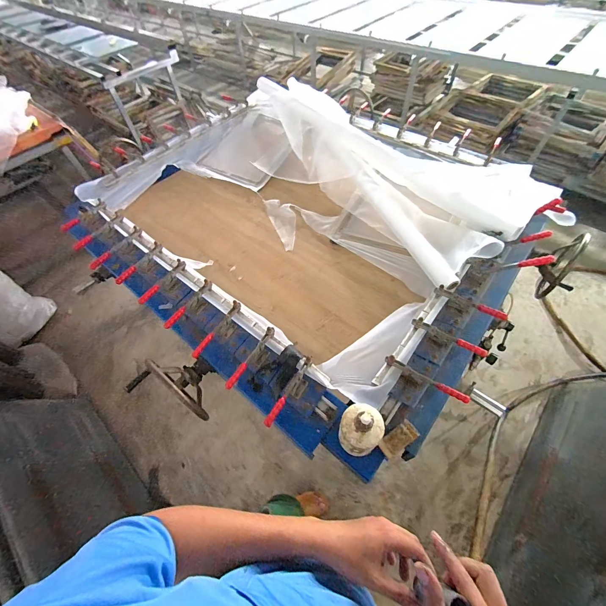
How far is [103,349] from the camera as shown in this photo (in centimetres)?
172.3

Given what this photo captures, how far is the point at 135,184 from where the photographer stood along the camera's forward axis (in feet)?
4.642

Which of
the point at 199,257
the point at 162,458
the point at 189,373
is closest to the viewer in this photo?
the point at 189,373

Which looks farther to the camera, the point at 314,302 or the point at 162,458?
the point at 162,458

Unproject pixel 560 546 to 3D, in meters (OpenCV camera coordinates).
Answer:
(0.914, 0.863, 1.018)

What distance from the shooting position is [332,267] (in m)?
1.190

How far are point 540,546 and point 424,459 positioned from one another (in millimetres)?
451

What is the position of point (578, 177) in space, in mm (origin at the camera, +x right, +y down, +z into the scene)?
(1918, -876, 2000)

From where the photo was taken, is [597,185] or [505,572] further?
[597,185]

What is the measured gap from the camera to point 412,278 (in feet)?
3.417

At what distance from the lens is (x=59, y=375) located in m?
1.486

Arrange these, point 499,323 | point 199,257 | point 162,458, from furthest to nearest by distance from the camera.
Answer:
point 162,458 → point 199,257 → point 499,323

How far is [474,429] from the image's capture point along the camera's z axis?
1.438 metres

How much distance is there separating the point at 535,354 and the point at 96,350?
250.6cm

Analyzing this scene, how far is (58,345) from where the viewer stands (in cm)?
174.2

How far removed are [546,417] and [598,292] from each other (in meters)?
0.936

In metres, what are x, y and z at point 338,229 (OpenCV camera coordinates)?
(0.152, -0.317, 1.240)

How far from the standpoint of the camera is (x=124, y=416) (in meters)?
1.453

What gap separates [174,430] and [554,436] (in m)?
1.782

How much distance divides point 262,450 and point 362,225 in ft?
3.697

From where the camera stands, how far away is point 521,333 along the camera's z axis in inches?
64.94

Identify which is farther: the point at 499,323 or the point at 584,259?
the point at 584,259

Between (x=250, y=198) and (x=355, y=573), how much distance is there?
1.410 m
